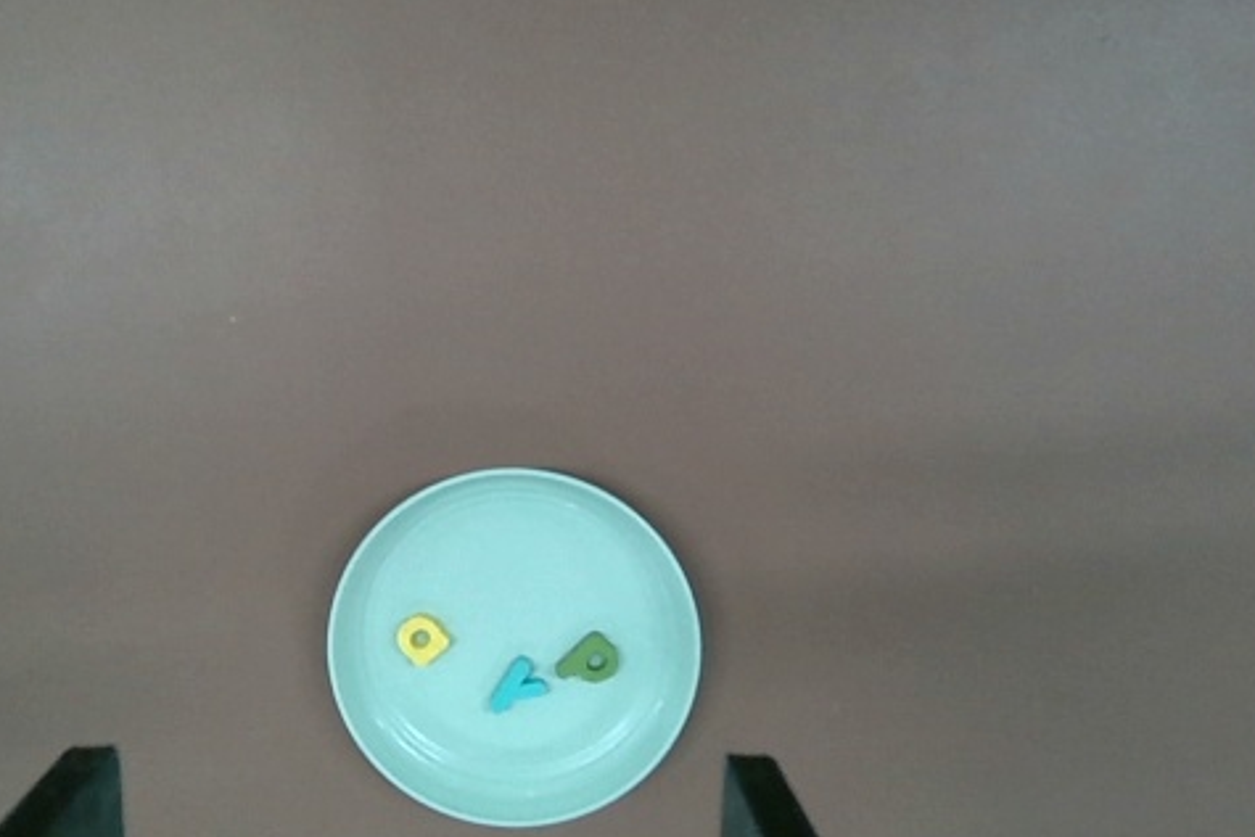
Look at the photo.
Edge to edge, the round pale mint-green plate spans 20 centimeters.
